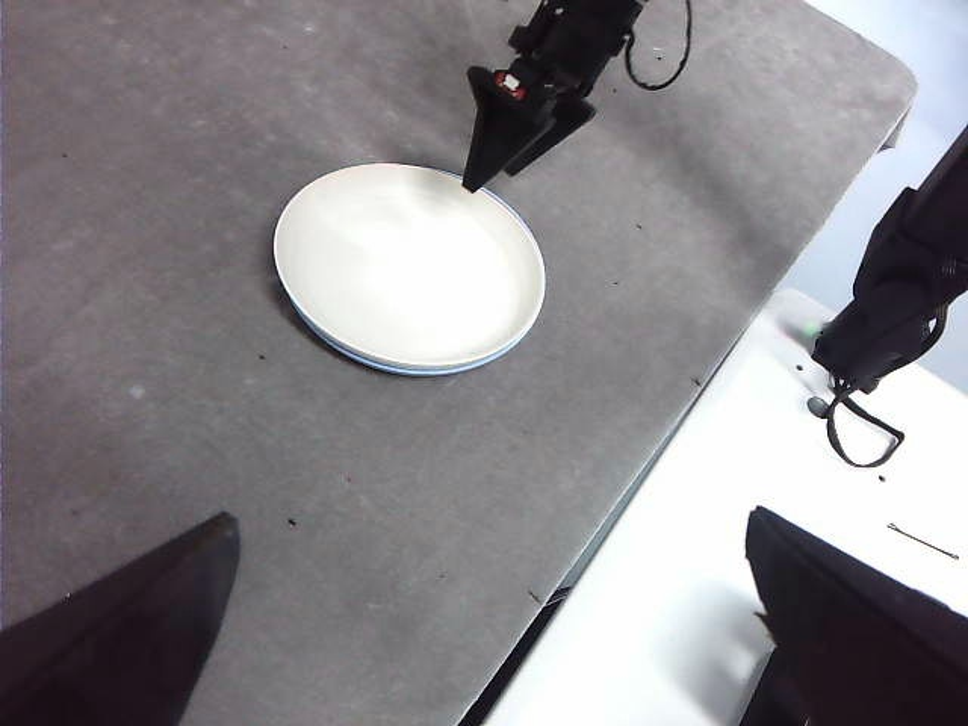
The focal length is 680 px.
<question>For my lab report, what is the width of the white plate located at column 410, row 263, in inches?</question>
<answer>8 in</answer>
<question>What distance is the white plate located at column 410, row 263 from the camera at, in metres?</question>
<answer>0.54 m</answer>
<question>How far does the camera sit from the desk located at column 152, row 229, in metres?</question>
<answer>0.52 m</answer>
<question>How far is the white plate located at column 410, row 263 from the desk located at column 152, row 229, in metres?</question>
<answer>0.19 m</answer>
